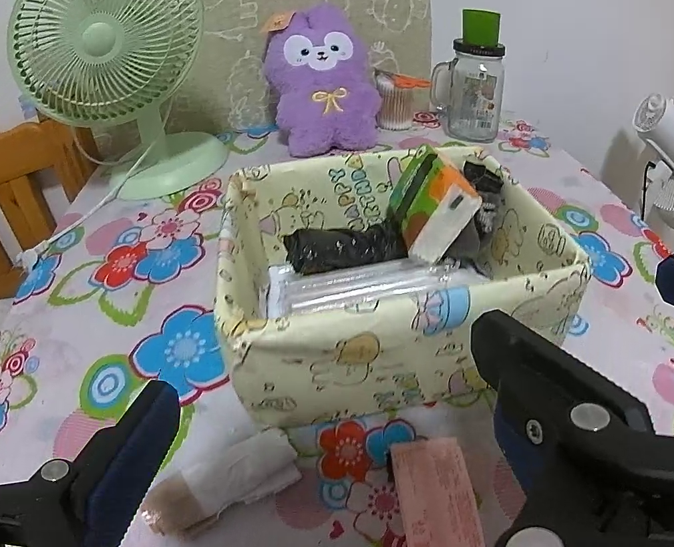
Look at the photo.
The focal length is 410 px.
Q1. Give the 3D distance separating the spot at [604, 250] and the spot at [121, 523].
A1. 42.8 cm

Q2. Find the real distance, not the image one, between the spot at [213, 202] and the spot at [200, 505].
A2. 33.8 cm

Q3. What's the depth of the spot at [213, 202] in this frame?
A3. 44.7 cm

